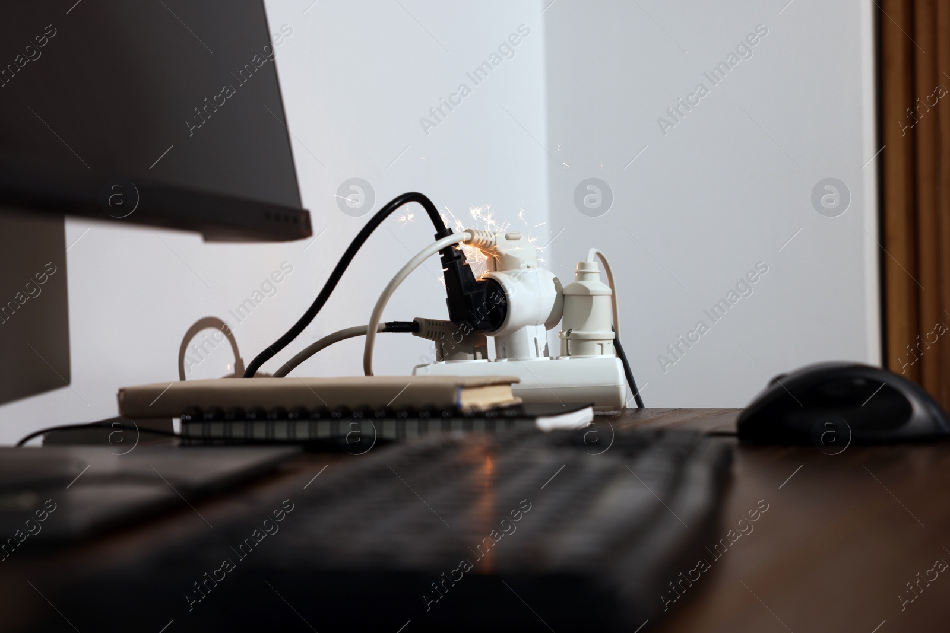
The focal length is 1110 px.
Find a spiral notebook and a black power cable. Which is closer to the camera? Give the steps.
Spiral notebook: at (370, 423), depth ~ 45.3 cm
Black power cable: at (341, 270), depth ~ 64.5 cm
Compare the depths: 45.3 < 64.5
Closer to the camera: spiral notebook
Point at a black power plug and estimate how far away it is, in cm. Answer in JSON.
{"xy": [470, 292], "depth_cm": 62.5}
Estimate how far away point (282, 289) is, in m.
0.687
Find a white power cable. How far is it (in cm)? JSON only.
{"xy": [393, 288], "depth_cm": 62.9}
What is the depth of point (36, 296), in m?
0.518
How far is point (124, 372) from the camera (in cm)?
56.9
